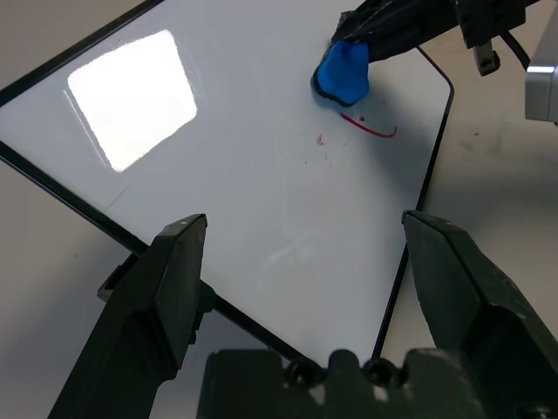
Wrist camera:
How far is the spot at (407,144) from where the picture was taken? Somewhere near 27.3cm.
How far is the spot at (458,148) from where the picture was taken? Somewhere near 28.1cm.
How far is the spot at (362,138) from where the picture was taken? Somewhere near 24.7cm.
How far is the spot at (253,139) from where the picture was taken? Somewhere near 19.7cm.
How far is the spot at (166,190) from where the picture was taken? Somewhere near 16.1cm.
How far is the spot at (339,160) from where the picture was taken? Somewhere near 22.8cm.
